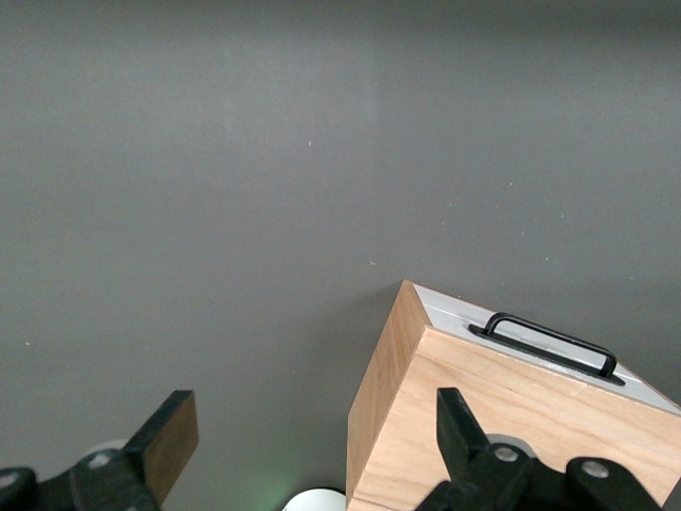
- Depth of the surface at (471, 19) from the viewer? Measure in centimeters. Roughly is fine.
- 57 cm
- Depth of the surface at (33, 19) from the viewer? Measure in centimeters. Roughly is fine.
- 59 cm
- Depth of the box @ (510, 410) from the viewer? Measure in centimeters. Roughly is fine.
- 46 cm
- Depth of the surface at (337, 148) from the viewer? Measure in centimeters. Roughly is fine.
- 61 cm
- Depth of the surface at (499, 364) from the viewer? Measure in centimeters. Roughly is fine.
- 45 cm
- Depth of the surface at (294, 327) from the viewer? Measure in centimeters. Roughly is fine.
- 67 cm
